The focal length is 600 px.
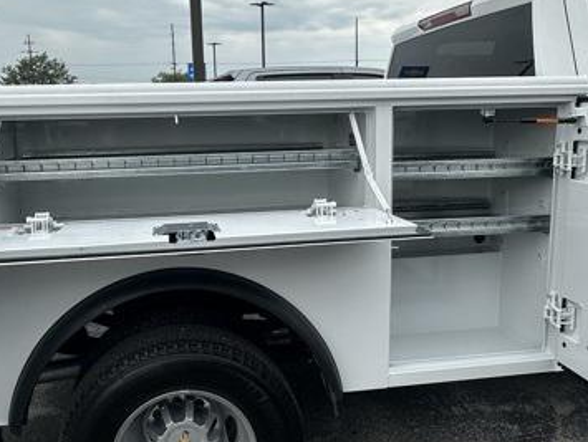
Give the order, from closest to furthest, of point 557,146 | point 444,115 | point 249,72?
point 557,146 → point 444,115 → point 249,72

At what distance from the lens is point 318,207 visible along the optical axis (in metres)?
2.18

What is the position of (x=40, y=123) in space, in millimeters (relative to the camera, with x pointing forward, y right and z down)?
(2537, -1093, -422)

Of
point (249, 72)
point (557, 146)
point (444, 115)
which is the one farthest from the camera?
point (249, 72)

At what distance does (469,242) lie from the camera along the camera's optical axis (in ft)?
10.2

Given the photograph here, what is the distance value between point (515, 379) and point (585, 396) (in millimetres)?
359

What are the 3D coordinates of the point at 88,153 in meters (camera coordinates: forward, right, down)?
(2.62, -0.91, -0.30)

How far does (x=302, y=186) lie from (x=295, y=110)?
2.49 feet

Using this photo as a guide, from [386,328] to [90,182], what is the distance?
1412mm

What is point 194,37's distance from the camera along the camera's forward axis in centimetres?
772

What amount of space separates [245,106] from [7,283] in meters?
1.02

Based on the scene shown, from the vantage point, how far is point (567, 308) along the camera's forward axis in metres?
2.54

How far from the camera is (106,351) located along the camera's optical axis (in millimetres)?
2098

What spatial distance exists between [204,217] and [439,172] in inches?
38.2

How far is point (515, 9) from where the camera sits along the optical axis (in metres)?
2.98

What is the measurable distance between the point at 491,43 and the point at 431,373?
175 centimetres

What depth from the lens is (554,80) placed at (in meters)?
2.37

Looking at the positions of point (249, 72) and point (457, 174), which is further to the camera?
point (249, 72)

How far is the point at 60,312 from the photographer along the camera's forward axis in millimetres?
2062

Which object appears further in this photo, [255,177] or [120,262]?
[255,177]

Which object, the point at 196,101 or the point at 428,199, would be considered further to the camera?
the point at 428,199

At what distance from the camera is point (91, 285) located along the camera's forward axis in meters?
2.06

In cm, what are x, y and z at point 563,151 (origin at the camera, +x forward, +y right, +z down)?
(248, 107, -28)
